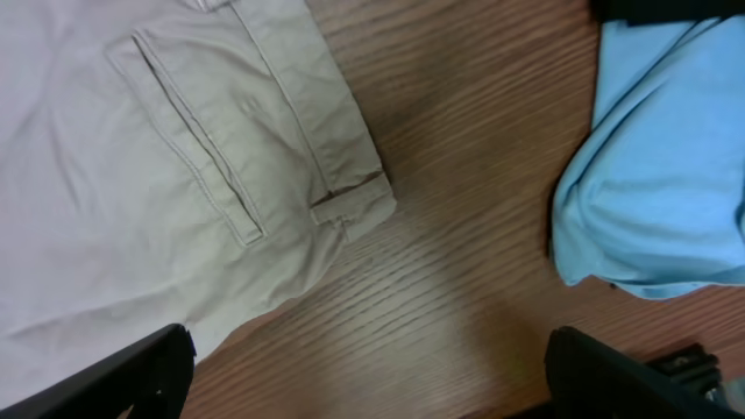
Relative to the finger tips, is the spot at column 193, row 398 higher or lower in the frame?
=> The spot at column 193, row 398 is lower in the frame.
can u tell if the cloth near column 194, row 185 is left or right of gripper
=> The answer is left.
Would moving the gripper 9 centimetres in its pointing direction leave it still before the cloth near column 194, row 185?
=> Yes
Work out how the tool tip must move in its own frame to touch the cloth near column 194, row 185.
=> Move 11.9 centimetres to the left, 2.1 centimetres down and 16.5 centimetres forward.
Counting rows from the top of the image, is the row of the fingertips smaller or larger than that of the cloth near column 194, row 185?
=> The row number is larger for the fingertips.
